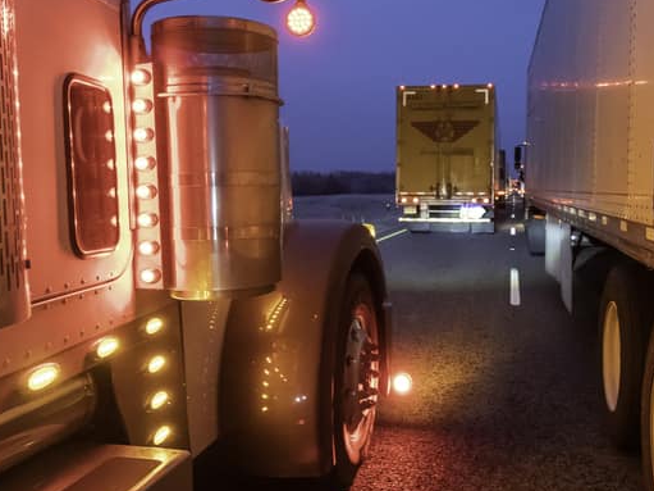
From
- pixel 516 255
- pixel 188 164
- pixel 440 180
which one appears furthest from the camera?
pixel 440 180

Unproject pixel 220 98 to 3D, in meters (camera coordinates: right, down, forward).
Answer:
(-0.31, -0.45, 2.17)

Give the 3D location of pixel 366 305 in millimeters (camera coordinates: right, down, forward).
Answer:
(242, 342, 3970)

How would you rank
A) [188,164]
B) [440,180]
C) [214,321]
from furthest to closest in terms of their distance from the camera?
[440,180] → [214,321] → [188,164]

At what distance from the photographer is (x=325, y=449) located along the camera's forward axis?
311 cm

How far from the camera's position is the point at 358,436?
12.4 ft

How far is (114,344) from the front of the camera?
7.20ft

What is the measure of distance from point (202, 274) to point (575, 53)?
4518 millimetres

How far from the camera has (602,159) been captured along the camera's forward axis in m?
4.13

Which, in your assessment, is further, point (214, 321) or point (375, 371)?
point (375, 371)

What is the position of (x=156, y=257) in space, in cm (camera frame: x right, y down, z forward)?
(-52, 4, 225)

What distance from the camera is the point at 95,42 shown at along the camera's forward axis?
2.11 m

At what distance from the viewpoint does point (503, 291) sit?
33.2 ft

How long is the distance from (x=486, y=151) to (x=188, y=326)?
17532mm

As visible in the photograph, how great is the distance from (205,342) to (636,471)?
2535 mm

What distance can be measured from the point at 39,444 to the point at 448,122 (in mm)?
18247

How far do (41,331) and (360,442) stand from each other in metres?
2.31

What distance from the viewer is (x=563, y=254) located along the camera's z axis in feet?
24.0

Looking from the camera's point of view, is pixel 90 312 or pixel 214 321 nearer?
pixel 90 312

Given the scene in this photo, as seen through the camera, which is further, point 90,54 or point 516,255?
point 516,255

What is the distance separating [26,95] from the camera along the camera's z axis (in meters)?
1.76

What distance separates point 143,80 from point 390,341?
2601 mm

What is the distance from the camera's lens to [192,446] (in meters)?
2.67
